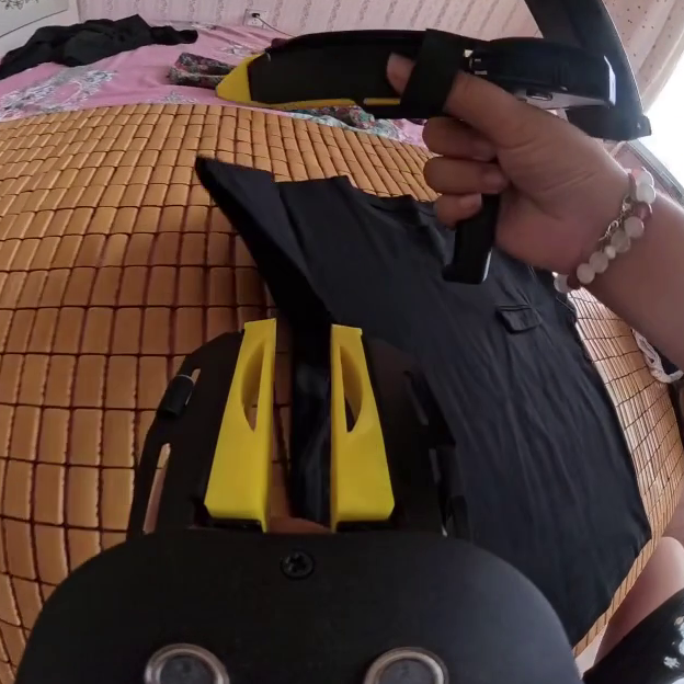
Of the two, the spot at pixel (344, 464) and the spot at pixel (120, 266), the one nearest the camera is the spot at pixel (344, 464).
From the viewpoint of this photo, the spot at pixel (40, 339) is 164 millimeters away.
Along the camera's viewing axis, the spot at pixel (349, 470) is 71 millimeters out.
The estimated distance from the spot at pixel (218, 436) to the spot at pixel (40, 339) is 220 millimeters.
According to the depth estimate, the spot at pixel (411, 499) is 66 millimeters from the camera.
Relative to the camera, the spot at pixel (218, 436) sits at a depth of 73 millimeters.
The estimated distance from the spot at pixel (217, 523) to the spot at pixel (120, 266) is 250 millimeters.
